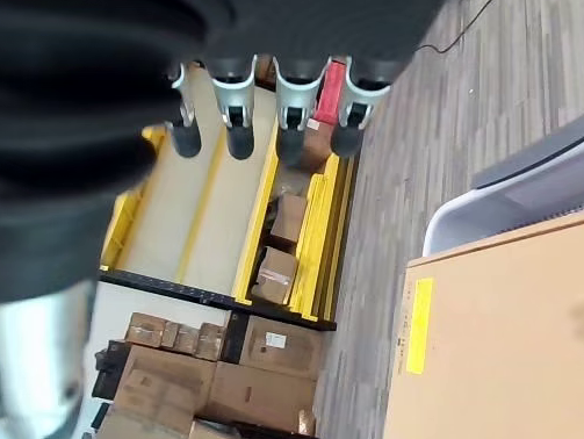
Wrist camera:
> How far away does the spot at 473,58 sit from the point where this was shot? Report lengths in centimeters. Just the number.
137.5
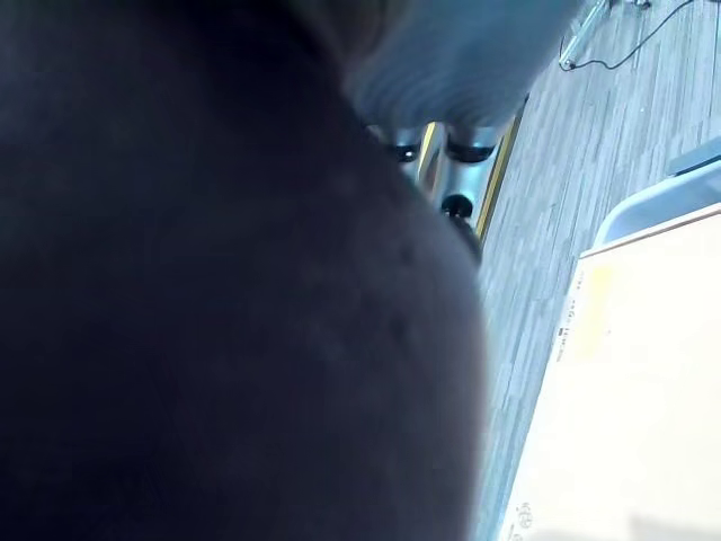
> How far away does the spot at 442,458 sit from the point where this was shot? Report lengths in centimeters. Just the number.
6.9
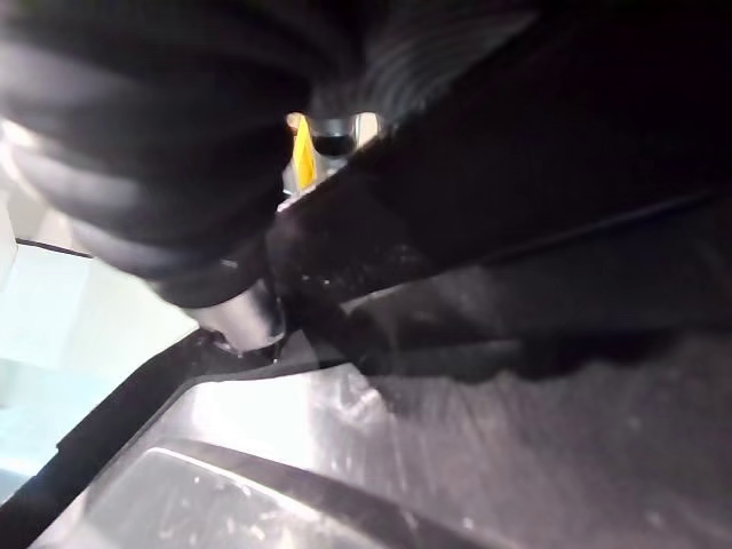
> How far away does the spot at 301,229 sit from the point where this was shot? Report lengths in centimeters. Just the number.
12.2
